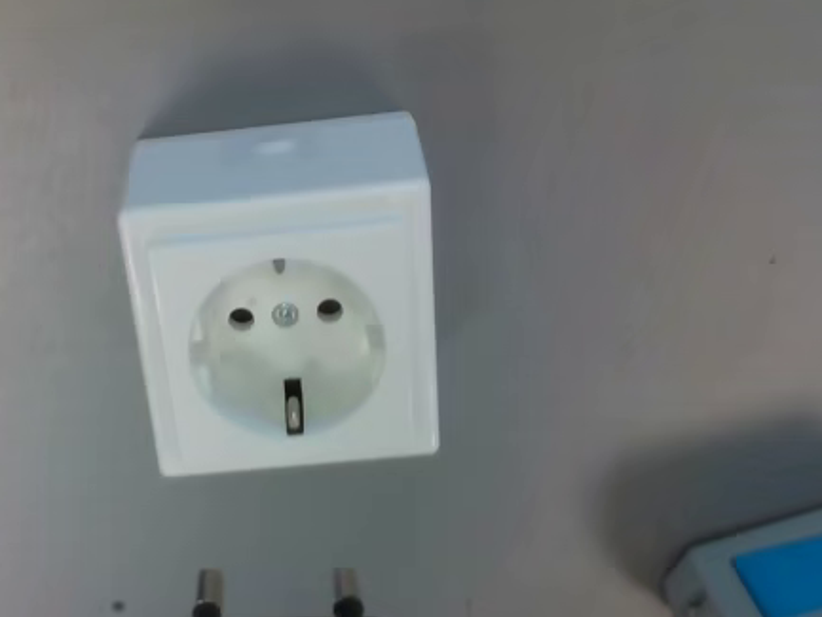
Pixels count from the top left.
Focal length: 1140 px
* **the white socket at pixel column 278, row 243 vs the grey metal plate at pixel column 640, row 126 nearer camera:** the white socket
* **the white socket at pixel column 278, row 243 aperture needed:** 2.3 inches
